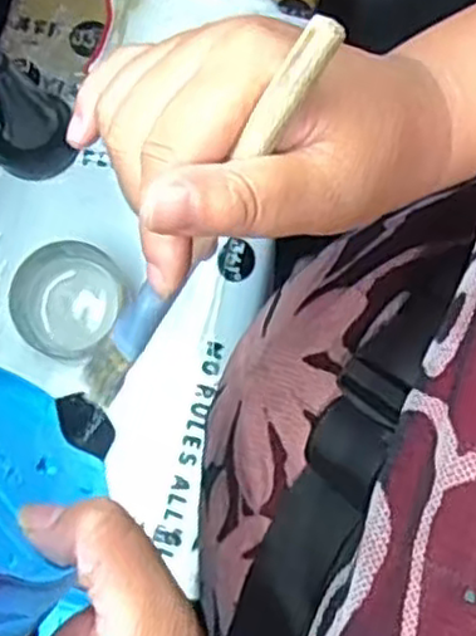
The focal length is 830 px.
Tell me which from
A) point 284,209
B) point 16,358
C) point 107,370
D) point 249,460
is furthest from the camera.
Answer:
point 16,358

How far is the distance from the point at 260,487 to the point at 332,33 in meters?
0.199

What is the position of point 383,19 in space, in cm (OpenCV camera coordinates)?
(14.2, -28.9, 78.8)

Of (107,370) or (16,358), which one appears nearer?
(107,370)

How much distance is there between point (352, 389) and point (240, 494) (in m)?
0.078

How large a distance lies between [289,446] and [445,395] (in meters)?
0.117

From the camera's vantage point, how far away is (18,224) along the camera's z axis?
0.638 meters

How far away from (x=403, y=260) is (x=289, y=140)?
0.125m

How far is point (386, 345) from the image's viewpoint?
0.322m

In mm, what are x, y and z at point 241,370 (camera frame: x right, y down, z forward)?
(2, 25, 400)

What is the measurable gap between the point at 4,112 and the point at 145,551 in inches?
15.81

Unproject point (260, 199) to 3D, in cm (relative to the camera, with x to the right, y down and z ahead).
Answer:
(0.6, -3.3, 22.8)

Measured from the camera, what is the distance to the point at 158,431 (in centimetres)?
64.3

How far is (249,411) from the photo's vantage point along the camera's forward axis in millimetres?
373

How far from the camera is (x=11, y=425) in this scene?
286 mm

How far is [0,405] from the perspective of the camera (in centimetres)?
28.6

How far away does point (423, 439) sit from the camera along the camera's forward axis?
23.0cm

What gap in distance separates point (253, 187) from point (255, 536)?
0.176 metres

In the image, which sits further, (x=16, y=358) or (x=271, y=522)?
(x=16, y=358)

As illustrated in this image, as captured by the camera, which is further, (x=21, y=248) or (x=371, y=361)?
(x=21, y=248)

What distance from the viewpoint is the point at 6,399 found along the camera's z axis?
0.291 meters

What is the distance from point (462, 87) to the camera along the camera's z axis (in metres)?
0.272

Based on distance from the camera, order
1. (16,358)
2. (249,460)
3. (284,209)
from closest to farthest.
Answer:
(284,209)
(249,460)
(16,358)
